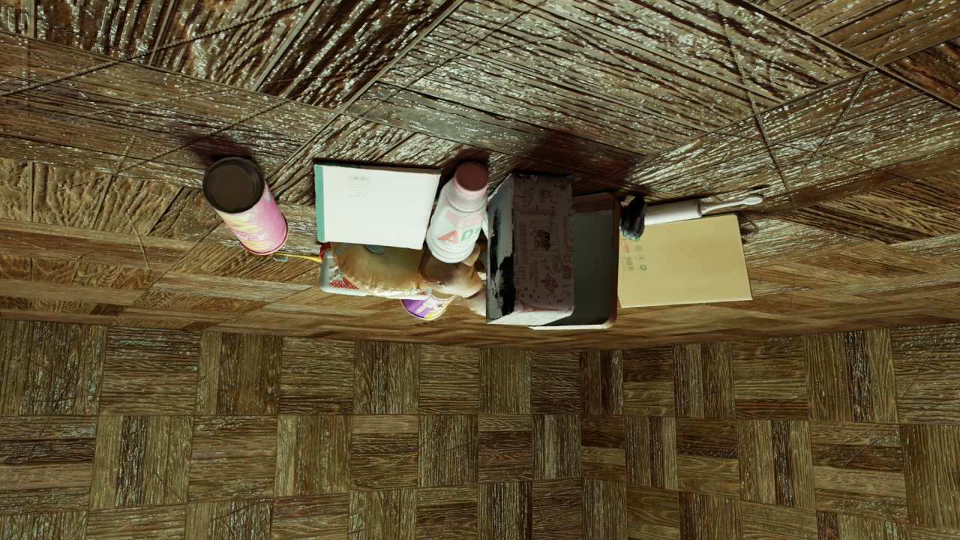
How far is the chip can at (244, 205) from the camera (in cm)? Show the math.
Edges: (214, 162), (281, 246)
Physical span parallel to the image plane ≈ 13.6 cm
Span in pixels = √((281 - 214)² + (246 - 162)²) = 107 px
Focal length ≈ 690 px
Distance from the camera = focal length × physical span / span in pixels = 690 × 13.6 / 107 = 87.7 cm
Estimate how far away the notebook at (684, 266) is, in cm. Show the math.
Edges: (618, 266), (745, 258)
Physical span parallel to the image plane ≈ 19.7 cm
Span in pixels = √((745 - 618)² + (266 - 258)²) = 127 px
Distance from the camera = focal length × physical span / span in pixels = 690 × 19.7 / 127 = 107.0 cm
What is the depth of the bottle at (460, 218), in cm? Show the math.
Edges: (478, 163), (443, 262)
Physical span parallel to the image plane ≈ 13.3 cm
Span in pixels = √((478 - 443)² + (262 - 163)²) = 105 px
Distance from the camera = focal length × physical span / span in pixels = 690 × 13.3 / 105 = 87.4 cm
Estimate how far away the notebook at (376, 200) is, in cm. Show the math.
Edges: (315, 202), (432, 208)
Physical span parallel to the image plane ≈ 15.3 cm
Span in pixels = √((432 - 315)² + (208 - 202)²) = 117 px
Distance from the camera = focal length × physical span / span in pixels = 690 × 15.3 / 117 = 90.2 cm
